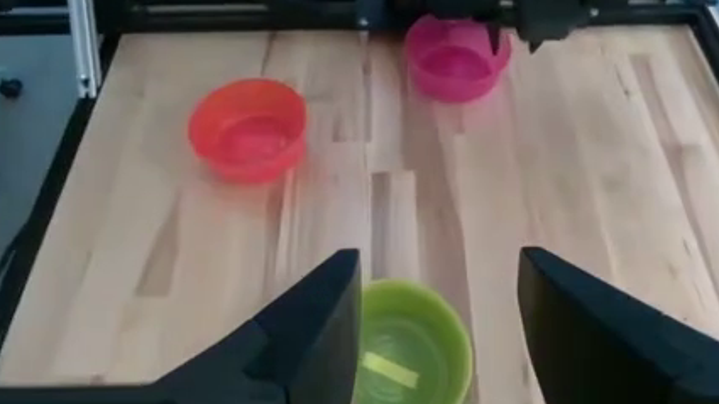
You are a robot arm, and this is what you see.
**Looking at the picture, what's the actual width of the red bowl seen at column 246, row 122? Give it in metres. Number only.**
0.119

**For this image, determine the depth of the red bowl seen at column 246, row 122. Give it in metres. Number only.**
0.614

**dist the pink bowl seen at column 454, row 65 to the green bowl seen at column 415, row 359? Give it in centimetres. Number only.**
35.4

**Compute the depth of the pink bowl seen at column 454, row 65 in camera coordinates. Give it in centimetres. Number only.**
64.6

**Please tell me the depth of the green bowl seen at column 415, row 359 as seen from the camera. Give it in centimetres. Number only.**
42.7

